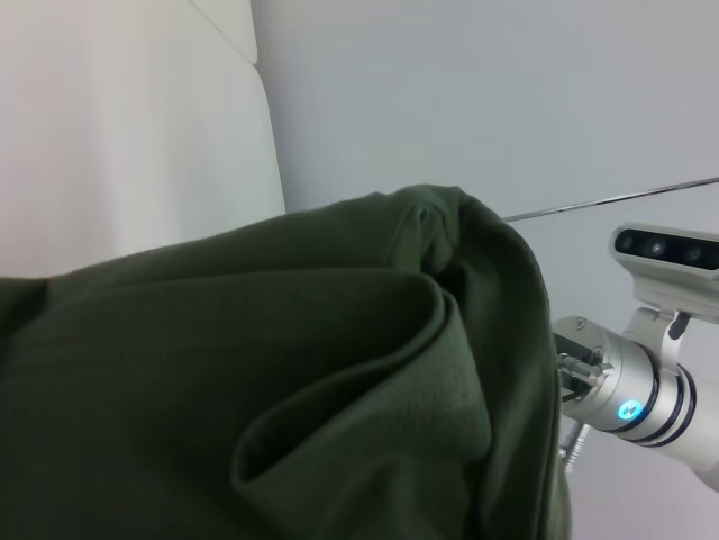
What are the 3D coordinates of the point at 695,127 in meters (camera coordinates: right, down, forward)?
(0.299, -0.127, 0.601)

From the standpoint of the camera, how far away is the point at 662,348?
0.34m

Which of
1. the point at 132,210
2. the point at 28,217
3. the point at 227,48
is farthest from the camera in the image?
the point at 227,48

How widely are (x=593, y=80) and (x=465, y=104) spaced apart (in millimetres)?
114

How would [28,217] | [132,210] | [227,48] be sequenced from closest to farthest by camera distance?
[28,217] < [132,210] < [227,48]

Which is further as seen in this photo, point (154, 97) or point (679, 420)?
point (154, 97)

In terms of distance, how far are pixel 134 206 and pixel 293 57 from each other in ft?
1.19

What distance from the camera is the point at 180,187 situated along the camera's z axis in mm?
457

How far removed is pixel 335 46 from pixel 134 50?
11.63 inches

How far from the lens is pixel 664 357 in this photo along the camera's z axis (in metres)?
0.34

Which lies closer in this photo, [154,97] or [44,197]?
[44,197]

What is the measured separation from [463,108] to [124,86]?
34.4cm

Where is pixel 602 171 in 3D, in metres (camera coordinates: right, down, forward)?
(0.225, -0.092, 0.618)

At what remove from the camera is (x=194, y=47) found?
1.742ft

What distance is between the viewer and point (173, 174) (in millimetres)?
451

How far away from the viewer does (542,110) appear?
632 millimetres

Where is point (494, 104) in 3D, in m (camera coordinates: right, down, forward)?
(0.133, -0.159, 0.643)

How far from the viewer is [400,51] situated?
667mm

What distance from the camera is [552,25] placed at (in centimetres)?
63.0

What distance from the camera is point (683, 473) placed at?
601 mm

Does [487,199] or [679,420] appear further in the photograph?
[487,199]

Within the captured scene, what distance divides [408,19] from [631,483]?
47.5 centimetres

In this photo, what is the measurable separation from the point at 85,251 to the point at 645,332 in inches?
11.05
